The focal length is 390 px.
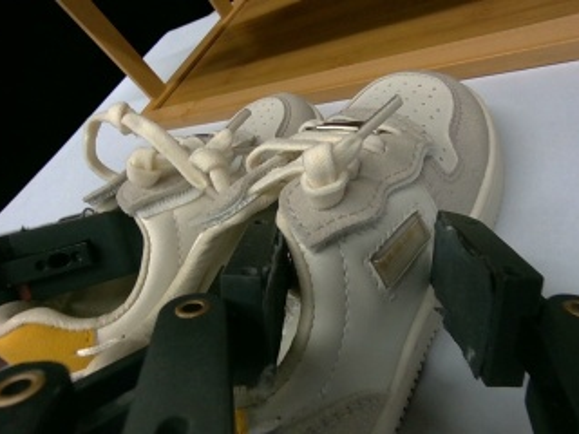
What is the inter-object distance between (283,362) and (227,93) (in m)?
0.26

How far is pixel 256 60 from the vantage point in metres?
0.32

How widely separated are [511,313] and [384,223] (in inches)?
1.33

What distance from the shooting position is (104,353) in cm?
9.6

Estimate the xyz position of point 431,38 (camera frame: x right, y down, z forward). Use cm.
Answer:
(8.0, -10.0, 21.3)

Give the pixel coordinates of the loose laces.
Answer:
(180, 150)

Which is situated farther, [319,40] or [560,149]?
[319,40]

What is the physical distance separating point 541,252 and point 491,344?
0.07 metres

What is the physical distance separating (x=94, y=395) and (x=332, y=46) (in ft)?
0.85

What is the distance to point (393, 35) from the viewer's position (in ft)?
0.78

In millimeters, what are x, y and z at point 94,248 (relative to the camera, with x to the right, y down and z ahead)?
(-58, 9, 124)

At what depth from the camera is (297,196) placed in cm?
8.8

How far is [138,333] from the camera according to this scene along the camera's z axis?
0.10 meters

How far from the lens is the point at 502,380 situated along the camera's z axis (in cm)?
6.7

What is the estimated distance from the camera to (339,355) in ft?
0.28

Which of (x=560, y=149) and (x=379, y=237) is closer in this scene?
(x=379, y=237)

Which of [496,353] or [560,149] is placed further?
[560,149]

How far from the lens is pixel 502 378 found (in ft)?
0.22
